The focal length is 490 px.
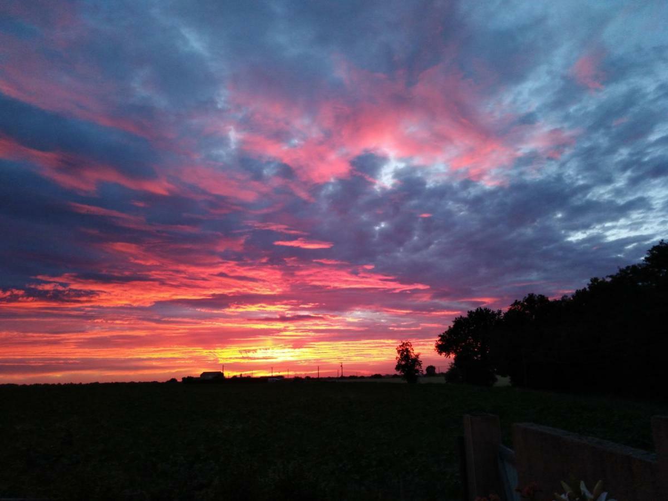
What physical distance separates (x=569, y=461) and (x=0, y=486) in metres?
15.9

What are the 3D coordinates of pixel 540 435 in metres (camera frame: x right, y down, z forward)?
(1.81, 1.62, 4.33)

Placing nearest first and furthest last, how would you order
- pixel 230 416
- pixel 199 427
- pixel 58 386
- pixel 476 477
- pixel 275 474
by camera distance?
pixel 476 477 → pixel 275 474 → pixel 199 427 → pixel 230 416 → pixel 58 386

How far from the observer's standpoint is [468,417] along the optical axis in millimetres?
5883

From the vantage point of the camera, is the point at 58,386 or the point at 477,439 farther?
the point at 58,386

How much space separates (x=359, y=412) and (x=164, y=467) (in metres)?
17.9

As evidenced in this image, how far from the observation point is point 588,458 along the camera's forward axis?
361 cm

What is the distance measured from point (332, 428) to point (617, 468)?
23.2 m

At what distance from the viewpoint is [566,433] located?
424 centimetres

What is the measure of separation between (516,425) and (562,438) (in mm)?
933

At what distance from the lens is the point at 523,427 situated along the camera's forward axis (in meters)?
4.70

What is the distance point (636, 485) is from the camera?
312 cm

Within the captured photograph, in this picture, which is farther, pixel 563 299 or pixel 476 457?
pixel 563 299

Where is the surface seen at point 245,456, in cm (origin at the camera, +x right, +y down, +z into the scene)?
(-319, 745, 1784)

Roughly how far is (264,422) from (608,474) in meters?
26.4

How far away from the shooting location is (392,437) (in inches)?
862

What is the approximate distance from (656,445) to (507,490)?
2830 millimetres

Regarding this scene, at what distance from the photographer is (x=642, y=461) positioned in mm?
3082

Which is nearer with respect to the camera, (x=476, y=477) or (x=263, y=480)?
(x=476, y=477)

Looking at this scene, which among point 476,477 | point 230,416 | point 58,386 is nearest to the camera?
point 476,477

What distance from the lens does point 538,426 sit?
4.66m

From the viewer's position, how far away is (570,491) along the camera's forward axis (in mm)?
3119

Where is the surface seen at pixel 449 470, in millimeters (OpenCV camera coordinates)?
(3512, 6694, 15023)
